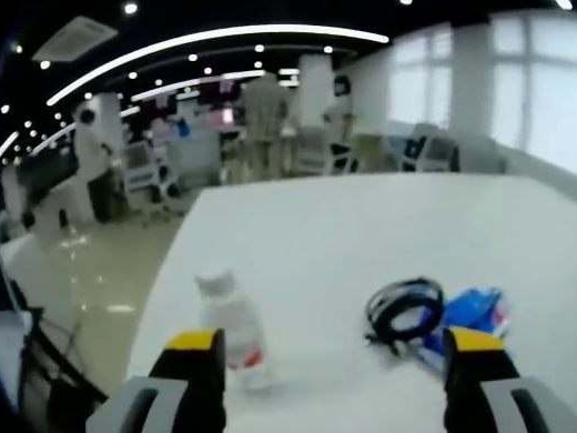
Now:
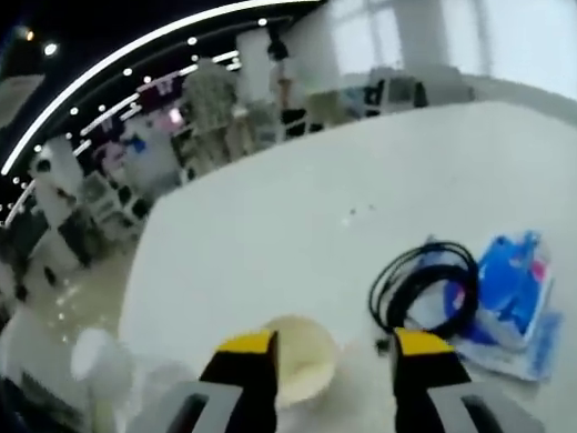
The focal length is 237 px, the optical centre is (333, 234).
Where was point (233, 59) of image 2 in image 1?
[292, 76]
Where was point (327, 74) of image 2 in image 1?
[376, 117]
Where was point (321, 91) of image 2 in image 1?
[367, 132]
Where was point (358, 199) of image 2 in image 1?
[376, 239]
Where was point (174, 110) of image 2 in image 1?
[228, 110]
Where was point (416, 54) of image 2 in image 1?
[461, 118]
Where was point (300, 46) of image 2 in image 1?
[358, 82]
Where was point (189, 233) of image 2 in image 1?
[232, 227]
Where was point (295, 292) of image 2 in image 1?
[314, 291]
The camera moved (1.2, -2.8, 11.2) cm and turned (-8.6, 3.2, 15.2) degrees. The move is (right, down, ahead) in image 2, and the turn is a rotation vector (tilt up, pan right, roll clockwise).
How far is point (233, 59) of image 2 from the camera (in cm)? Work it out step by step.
Same point in image 1: (292, 76)
Lens distortion: too large to triangulate
Depth by eye ≈ 378.5 cm
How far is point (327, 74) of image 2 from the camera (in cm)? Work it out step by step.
Same point in image 1: (376, 117)
Lens distortion: too large to triangulate
Depth by eye ≈ 384.6 cm
